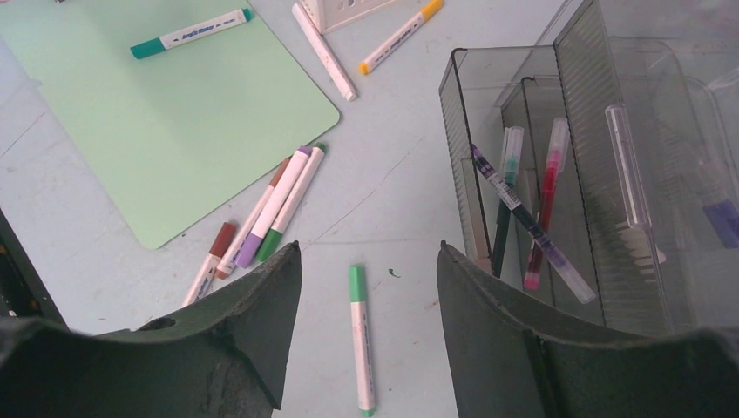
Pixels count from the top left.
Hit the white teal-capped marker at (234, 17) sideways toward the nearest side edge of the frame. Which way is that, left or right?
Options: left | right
left
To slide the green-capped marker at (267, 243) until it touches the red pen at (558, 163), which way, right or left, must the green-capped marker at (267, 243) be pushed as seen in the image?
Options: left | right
right
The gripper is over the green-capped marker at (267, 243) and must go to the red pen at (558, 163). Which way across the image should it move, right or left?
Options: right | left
right
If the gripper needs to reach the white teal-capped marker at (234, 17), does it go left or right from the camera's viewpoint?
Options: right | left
left
